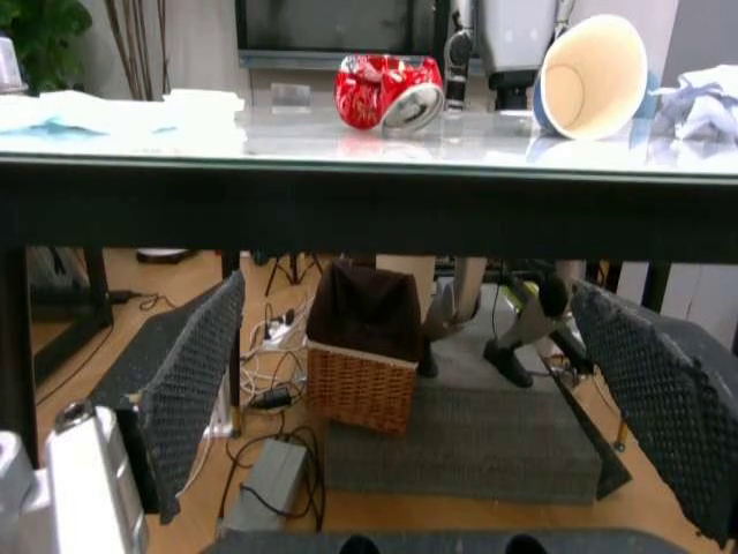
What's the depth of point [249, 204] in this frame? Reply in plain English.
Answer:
The photo places point [249, 204] at a depth of 8.8 inches.
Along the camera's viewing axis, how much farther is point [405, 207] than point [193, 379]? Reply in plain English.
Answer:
The additional distance from the camera to point [405, 207], beyond point [193, 379], is 5.6 inches.
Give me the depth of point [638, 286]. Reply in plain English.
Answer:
In this image, the depth of point [638, 286] is roughly 67.2 inches.
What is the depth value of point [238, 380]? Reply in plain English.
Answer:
From where the picture was taken, point [238, 380] is about 44.3 inches away.
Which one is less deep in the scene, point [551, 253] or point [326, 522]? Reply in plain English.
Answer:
Between point [326, 522] and point [551, 253], the nearer to the camera turns out to be point [551, 253].
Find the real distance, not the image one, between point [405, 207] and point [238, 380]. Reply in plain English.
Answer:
distance from point [405, 207] to point [238, 380] is roughly 40.4 inches
